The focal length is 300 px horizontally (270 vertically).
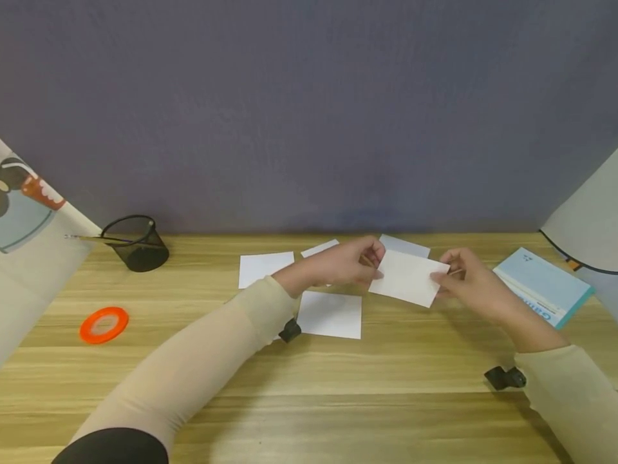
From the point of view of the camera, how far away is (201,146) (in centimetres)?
48.2

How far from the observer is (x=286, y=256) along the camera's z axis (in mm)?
633

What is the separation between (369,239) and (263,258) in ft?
0.811

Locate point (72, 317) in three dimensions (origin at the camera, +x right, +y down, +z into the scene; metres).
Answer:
(-0.407, 0.164, 0.534)

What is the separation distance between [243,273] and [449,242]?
1.476ft

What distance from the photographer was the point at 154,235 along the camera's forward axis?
1.985 ft

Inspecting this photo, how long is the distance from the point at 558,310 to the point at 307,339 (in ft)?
1.478

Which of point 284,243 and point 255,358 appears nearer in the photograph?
point 255,358

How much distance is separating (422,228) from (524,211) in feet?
0.711

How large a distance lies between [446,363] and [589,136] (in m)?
0.470

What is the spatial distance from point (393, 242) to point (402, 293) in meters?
0.197

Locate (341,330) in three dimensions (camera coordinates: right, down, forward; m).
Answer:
(0.055, 0.184, 0.500)

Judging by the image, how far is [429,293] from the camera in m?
0.487

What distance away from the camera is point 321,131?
0.444 m

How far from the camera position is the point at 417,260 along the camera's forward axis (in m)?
0.485

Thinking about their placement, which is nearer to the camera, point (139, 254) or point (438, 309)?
point (438, 309)

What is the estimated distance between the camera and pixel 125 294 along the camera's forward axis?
57.1 cm

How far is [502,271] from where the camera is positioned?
592 millimetres

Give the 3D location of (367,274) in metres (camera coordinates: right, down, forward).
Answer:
(0.091, 0.073, 0.463)

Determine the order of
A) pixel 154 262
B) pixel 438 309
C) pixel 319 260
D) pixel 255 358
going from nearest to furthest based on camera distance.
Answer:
pixel 319 260 < pixel 255 358 < pixel 438 309 < pixel 154 262

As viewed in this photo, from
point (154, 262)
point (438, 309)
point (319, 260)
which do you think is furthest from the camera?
point (154, 262)

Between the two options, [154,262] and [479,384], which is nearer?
[479,384]

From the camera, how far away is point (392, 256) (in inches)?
19.18
